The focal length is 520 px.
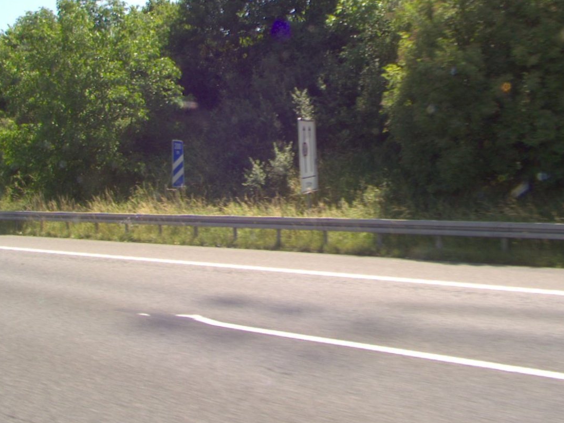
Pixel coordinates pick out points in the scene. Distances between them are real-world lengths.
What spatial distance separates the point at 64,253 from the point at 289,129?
10.6 metres

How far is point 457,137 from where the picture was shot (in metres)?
16.0

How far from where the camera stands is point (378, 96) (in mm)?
19051

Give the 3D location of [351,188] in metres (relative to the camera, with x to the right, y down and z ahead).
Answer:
(2.21, -0.72, 17.08)

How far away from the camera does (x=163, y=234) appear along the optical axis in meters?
15.3

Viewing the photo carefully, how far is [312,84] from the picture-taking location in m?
20.9

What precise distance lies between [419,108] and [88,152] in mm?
13295

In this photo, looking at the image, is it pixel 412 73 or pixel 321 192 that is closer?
pixel 412 73

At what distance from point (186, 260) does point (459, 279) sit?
5392mm

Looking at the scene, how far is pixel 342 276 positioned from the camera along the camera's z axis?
361 inches

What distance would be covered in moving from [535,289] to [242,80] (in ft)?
62.8

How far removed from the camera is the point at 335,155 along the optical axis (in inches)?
762

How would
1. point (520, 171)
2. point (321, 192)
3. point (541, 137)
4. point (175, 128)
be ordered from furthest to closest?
point (175, 128)
point (321, 192)
point (520, 171)
point (541, 137)

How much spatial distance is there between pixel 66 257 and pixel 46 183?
11337 millimetres

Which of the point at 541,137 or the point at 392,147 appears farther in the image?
the point at 392,147

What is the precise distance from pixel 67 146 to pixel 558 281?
17978mm

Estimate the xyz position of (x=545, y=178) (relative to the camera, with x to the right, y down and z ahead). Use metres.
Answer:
(7.13, -0.88, 14.79)

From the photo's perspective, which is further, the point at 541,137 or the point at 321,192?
the point at 321,192

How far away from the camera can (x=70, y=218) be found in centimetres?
1693

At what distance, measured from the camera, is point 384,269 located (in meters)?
10.0

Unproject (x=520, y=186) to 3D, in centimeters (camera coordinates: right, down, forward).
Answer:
(672, -70, 1538)

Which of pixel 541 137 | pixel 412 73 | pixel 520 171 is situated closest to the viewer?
pixel 541 137

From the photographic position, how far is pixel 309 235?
542 inches
